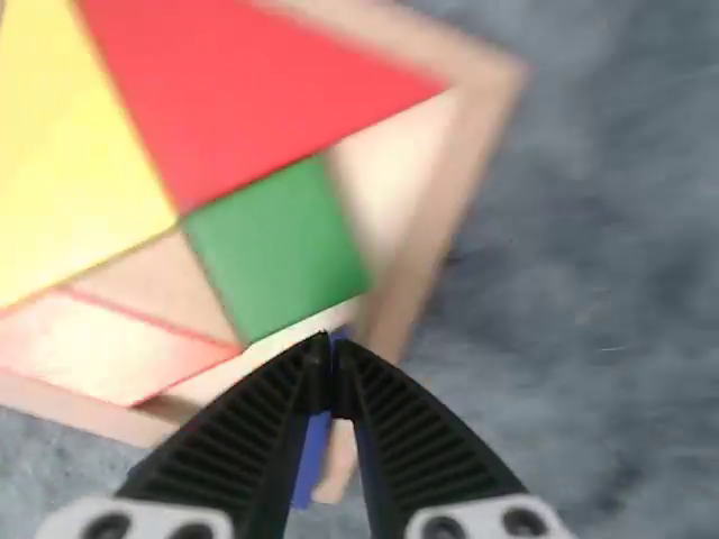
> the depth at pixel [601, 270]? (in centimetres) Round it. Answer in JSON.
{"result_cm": 14}
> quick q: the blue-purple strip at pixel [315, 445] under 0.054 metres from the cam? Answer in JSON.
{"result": false}
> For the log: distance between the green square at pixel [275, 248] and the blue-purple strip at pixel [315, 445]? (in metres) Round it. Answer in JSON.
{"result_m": 0.05}
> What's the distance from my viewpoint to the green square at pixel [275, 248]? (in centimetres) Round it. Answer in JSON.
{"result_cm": 13}
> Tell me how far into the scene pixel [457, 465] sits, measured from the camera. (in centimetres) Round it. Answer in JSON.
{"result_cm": 9}
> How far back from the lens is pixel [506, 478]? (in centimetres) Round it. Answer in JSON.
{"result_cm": 8}
